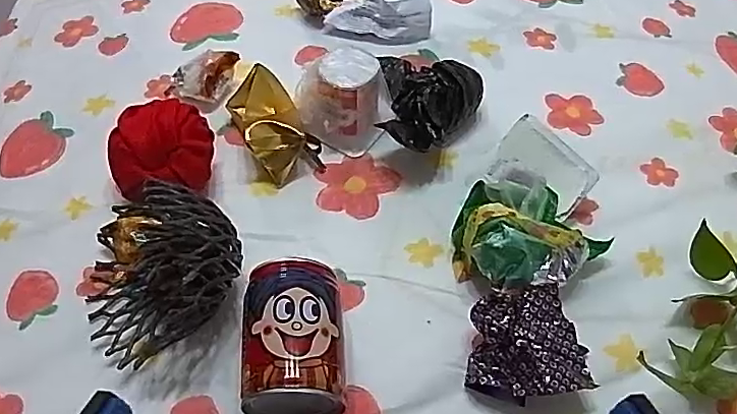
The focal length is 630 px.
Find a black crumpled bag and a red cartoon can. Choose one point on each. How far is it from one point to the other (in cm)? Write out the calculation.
Black crumpled bag: pixel (435, 102), depth ≈ 49.0 cm
Red cartoon can: pixel (291, 339), depth ≈ 35.7 cm
Gap across the image ≈ 19.2 cm
Depth gap = 49.0 − 35.7 = 13.3 cm
Distance = √(gap across the image² + depth gap²) = √(19.2² + 13.3²) = 23.4 cm
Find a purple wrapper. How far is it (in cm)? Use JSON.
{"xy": [524, 343], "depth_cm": 37.6}
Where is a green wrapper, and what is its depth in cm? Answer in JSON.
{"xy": [516, 240], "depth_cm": 39.4}
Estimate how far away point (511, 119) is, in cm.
53.9
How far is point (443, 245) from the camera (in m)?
0.465
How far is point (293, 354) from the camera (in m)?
0.353
